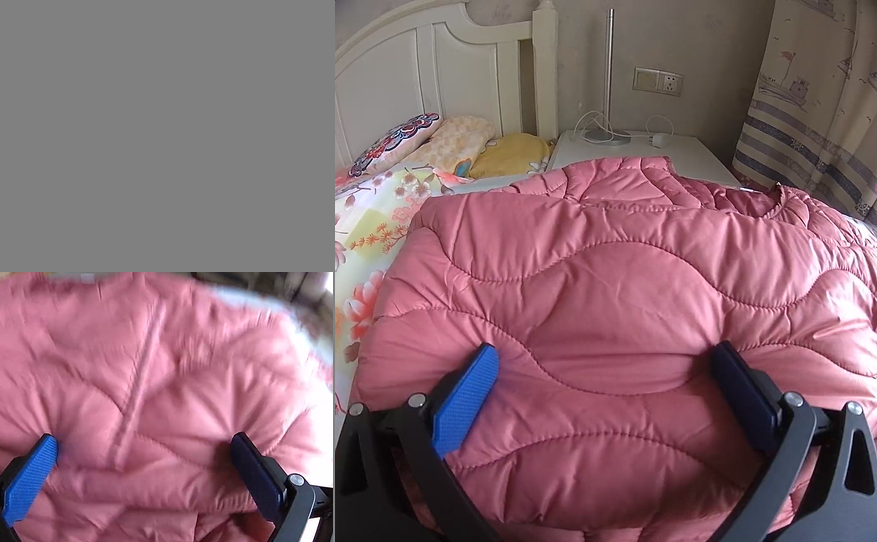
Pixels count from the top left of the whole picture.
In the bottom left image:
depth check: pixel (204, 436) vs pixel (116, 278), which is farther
pixel (116, 278)
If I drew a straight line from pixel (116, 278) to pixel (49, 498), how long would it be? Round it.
approximately 10 in
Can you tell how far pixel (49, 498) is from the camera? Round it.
approximately 4 in
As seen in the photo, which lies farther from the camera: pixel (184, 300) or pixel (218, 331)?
pixel (184, 300)
